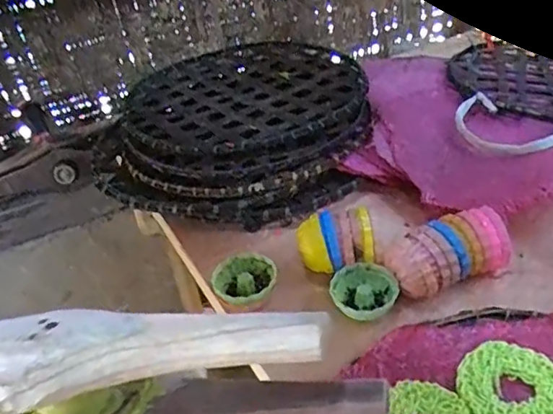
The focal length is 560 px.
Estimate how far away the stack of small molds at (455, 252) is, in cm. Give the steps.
Endpoints: (385, 266), (506, 226)
Physical size ≈ 12.0 cm
Apparent size = √((506 - 385)² + (266 - 226)²) = 127 px
Depth = focal length · physical size / apparent size = 560 · 12.0 / 127 = 52.9 cm
